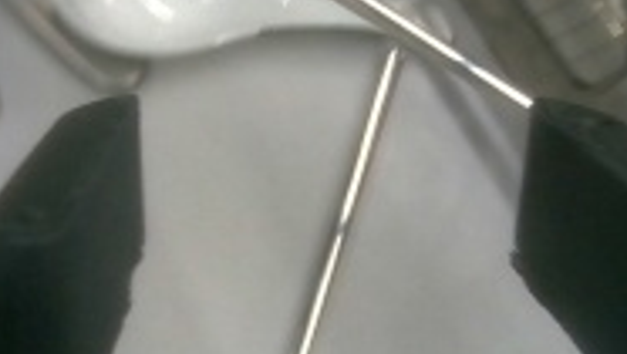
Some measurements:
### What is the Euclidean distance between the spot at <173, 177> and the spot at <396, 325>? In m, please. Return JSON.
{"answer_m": 0.081}

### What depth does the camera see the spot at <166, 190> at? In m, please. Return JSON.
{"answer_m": 0.224}

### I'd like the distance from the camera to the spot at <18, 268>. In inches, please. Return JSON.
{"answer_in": 2.7}

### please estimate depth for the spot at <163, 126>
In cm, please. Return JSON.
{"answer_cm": 23.0}

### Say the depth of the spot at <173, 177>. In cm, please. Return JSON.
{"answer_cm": 22.6}

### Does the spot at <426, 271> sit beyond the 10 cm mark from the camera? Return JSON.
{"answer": true}

